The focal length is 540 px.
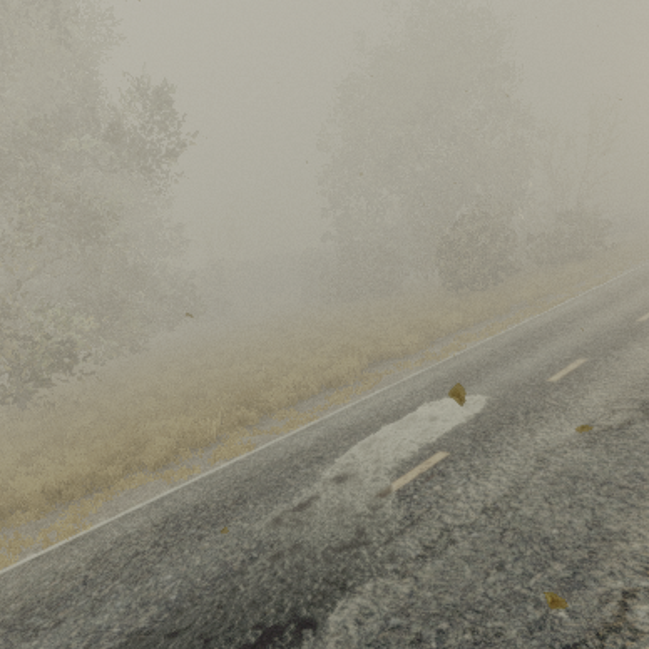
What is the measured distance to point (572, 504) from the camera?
582cm

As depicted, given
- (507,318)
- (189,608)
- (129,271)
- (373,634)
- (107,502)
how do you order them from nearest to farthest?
(373,634)
(189,608)
(107,502)
(507,318)
(129,271)

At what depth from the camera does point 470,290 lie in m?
26.6

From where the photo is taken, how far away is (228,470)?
8931 mm

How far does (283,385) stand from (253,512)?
7.16m

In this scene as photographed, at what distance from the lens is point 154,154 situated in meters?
19.4

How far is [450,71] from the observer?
34.5m

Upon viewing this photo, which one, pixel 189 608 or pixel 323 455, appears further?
pixel 323 455

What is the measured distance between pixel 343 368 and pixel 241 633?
32.8ft

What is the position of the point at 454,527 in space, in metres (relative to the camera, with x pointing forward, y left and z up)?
(5.71, -1.32, -2.12)

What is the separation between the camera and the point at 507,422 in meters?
8.44

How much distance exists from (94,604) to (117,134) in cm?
1544

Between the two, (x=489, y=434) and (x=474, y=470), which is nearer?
(x=474, y=470)

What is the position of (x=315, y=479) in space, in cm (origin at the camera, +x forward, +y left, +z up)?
(766, 16, -222)

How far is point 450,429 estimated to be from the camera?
28.3ft

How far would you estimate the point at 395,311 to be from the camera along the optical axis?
1036 inches

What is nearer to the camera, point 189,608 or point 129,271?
point 189,608

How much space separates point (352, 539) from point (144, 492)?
16.0ft

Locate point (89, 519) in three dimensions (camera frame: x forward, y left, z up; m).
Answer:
(8.43, 3.86, -3.19)

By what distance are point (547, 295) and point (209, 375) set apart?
14.4m

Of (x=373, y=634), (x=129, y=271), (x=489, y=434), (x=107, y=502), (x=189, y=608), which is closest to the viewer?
(x=373, y=634)

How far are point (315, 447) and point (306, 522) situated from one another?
2779mm

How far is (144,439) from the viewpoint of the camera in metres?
11.2
